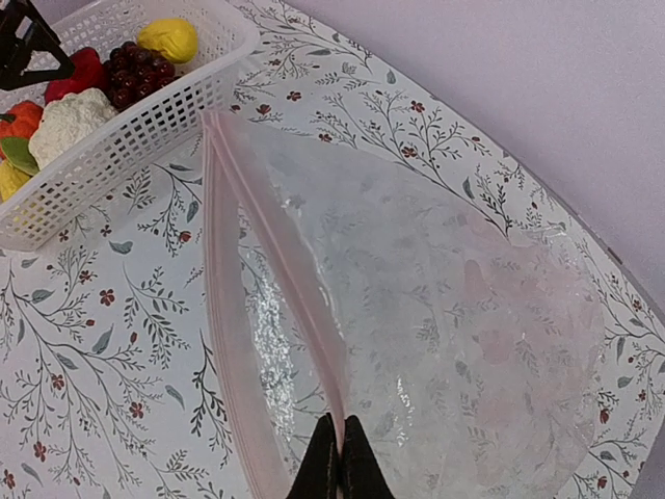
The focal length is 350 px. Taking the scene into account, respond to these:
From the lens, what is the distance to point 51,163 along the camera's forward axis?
0.21 meters

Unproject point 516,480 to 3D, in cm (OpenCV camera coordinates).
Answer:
(16.4, 20.9, 24.1)

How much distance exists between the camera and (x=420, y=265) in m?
0.31

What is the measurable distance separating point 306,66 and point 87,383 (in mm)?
424

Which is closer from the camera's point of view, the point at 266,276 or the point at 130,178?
the point at 266,276

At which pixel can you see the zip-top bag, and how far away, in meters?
[447, 313], 0.298 meters

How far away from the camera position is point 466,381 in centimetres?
27.6

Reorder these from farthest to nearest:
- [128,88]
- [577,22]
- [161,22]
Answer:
1. [161,22]
2. [128,88]
3. [577,22]

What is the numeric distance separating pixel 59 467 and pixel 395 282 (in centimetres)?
35.5

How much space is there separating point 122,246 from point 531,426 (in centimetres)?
41.7

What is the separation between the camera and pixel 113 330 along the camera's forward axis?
0.26m

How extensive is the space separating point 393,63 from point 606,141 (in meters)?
0.29

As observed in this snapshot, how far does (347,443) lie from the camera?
0.07 metres

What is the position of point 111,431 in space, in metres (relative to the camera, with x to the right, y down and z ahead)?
(-0.187, 0.155, 0.230)

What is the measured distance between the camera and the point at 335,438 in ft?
0.27

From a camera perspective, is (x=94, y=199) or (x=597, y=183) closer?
(x=94, y=199)

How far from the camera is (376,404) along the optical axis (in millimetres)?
262

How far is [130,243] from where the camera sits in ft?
0.97
